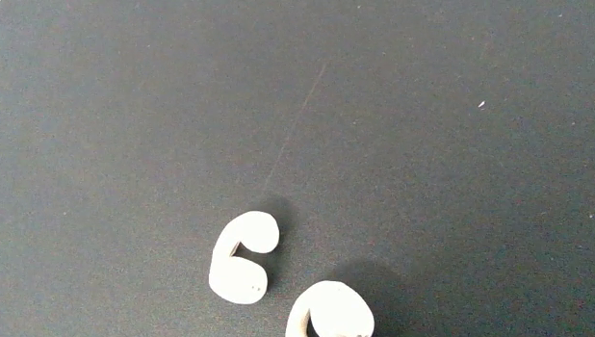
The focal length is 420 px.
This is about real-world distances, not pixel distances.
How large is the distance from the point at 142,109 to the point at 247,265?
9.1 centimetres

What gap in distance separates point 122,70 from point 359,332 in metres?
0.156

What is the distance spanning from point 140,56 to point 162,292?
107mm

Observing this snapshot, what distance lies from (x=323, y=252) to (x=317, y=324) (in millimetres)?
21

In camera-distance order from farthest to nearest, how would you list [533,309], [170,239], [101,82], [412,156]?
1. [101,82]
2. [170,239]
3. [412,156]
4. [533,309]

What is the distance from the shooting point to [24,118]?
218mm

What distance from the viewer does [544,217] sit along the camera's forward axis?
0.103 meters

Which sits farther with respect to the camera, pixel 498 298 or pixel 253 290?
pixel 253 290

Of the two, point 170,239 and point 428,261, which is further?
point 170,239

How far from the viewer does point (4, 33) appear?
25.8 centimetres

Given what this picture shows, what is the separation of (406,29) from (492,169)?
0.174ft

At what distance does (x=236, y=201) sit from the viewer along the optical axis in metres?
0.144

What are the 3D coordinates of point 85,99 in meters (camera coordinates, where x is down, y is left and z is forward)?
(-0.033, 0.103, 0.199)

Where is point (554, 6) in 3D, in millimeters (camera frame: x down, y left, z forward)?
(-45, -72, 115)

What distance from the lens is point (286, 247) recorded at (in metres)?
0.131

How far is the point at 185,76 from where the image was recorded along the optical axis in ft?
0.566

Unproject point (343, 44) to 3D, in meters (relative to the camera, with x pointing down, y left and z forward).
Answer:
(-0.043, -0.016, 0.142)

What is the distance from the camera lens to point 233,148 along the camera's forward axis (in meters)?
0.150

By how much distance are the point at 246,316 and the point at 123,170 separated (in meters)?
0.084

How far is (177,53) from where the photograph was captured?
178 mm

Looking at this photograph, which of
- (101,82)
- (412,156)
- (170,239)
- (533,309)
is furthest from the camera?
(101,82)

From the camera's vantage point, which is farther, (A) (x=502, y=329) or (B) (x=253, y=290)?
(B) (x=253, y=290)

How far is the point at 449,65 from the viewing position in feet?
0.405
